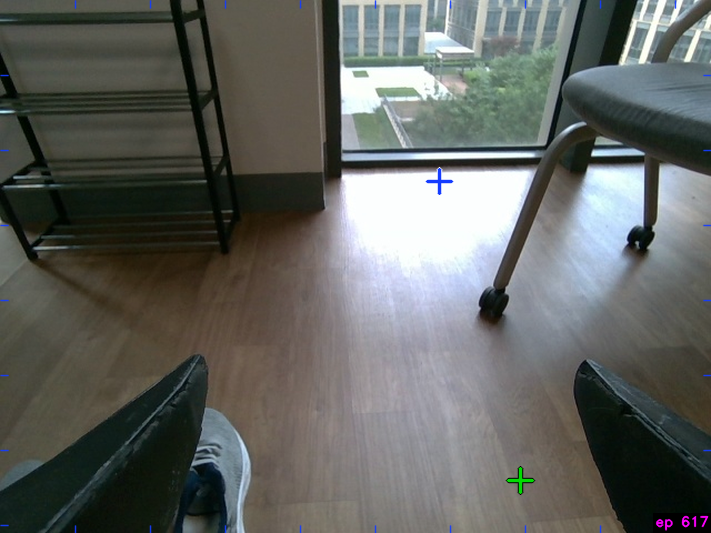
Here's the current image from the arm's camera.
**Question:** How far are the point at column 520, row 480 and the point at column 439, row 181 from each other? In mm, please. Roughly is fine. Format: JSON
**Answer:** {"answer_mm": 1117}

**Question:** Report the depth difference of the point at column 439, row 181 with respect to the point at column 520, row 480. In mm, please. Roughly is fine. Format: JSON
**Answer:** {"answer_mm": 938}

